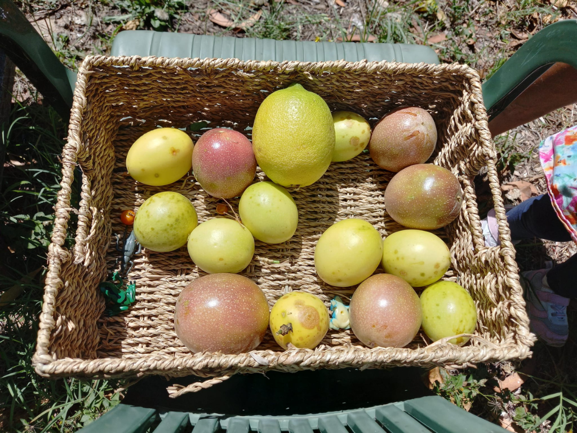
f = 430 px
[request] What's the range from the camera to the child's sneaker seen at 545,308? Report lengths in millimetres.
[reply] Roughly 580 mm from the viewpoint.
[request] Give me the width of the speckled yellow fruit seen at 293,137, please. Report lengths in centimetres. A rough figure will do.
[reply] Best guess: 8 cm.
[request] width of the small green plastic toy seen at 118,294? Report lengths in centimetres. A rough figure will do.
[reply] Close to 4 cm.
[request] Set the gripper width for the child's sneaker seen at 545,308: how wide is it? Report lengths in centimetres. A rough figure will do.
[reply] Best guess: 6 cm.
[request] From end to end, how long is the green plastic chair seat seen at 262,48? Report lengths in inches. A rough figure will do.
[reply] Probably 15 in.
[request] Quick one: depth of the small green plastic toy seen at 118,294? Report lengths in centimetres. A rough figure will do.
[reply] Maybe 44 cm.
